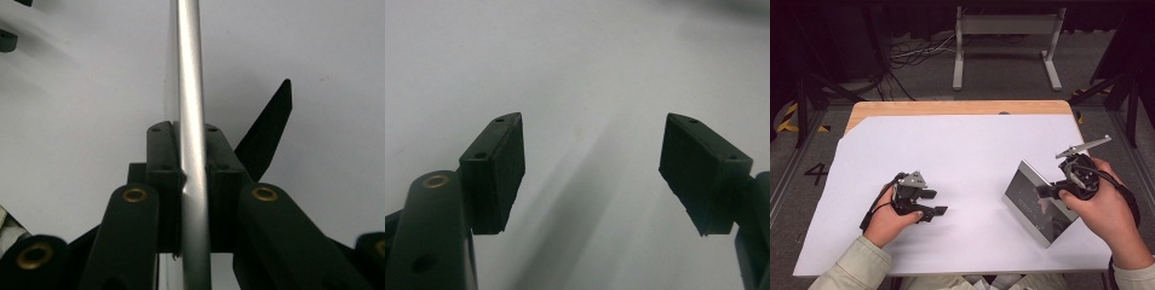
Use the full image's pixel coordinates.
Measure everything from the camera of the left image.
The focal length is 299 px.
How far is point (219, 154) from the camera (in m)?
0.09
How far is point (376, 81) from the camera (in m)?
0.24
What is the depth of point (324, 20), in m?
0.26
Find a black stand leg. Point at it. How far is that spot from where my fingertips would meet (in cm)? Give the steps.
Where the fingertips would meet: at (180, 142), depth ≈ 11.2 cm
Black stand leg: at (263, 128), depth ≈ 24.8 cm
Ahead = object depth - fingertip depth = 24.8 - 11.2 = 13.6 cm
Right of the fingertips ≈ 8.0 cm
Down from the fingertips ≈ -0.3 cm
Total distance = √(ahead² + right² + down²) = √(13.6² + 8.0² + (-0.3)²) = 15.8 cm
